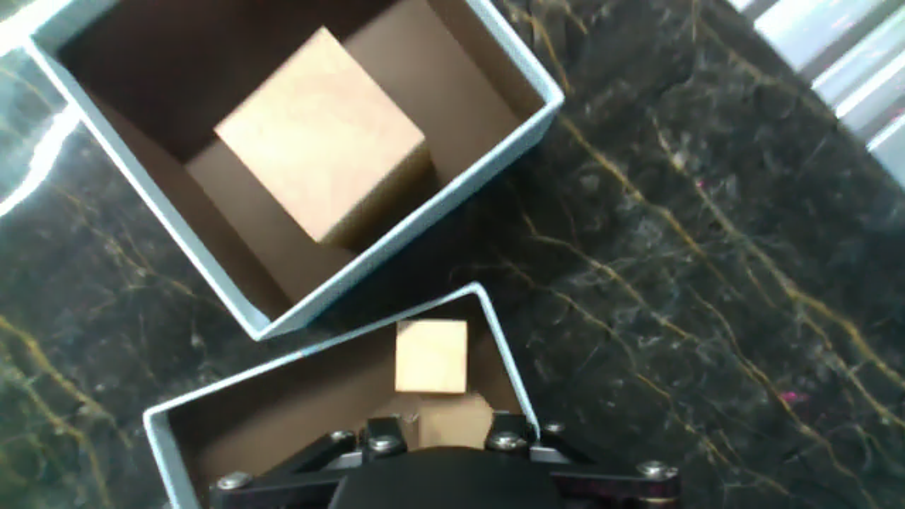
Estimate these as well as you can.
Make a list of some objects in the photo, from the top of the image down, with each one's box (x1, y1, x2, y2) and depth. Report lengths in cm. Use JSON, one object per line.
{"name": "light blue box", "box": [24, 0, 564, 341], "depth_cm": 26.0}
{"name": "wooden cube", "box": [215, 28, 431, 247], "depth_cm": 24.8}
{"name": "light blue box", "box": [144, 284, 539, 509], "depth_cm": 29.8}
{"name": "wooden cube", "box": [396, 320, 468, 393], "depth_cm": 28.1}

